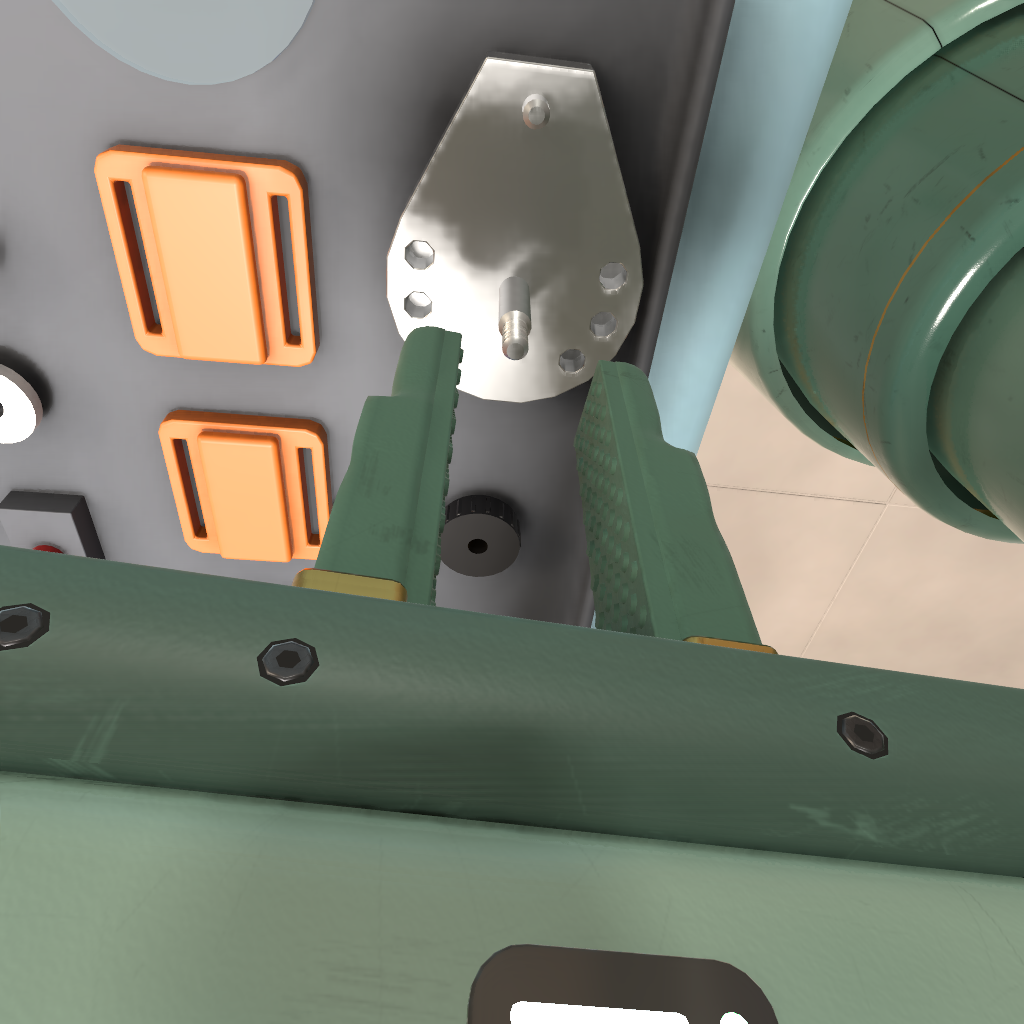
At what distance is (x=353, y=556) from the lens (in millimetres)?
88

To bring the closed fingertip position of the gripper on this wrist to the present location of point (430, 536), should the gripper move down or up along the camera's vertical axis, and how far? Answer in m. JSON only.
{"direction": "down", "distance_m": 0.028}

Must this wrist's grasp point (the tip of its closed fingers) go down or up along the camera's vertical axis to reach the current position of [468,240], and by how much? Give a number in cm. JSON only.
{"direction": "up", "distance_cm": 4.3}

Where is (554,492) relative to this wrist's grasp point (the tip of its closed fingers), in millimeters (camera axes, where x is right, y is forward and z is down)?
(12, 97, 19)

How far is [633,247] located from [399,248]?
5.9 cm

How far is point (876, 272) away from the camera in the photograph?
14.50 inches

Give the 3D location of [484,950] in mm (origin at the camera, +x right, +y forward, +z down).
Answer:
(-2, 45, 27)

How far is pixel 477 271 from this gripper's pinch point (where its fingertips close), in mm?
56

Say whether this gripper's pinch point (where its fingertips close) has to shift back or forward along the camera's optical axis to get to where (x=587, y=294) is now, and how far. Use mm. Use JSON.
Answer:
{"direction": "forward", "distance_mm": 44}

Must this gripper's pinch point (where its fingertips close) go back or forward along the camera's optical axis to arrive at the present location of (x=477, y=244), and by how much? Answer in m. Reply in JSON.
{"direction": "forward", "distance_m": 0.036}

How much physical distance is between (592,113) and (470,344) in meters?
0.06

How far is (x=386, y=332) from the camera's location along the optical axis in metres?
0.21

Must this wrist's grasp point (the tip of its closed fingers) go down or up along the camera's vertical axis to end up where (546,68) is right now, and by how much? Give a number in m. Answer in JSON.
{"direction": "up", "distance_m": 0.073}

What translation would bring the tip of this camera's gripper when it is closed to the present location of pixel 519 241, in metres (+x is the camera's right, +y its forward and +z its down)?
(0.000, 0.035, -0.043)

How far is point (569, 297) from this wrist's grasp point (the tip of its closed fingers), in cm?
5.6

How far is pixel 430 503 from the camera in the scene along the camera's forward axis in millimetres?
100

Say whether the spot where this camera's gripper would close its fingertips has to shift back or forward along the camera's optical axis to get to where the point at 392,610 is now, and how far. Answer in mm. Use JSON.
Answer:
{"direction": "back", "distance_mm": 85}

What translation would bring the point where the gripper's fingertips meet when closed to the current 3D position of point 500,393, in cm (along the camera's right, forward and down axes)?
(-0.5, 6.2, -0.9)

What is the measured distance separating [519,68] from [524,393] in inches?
3.20

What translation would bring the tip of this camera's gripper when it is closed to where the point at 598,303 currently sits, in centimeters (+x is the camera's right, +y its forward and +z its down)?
(2.1, 4.6, -3.0)
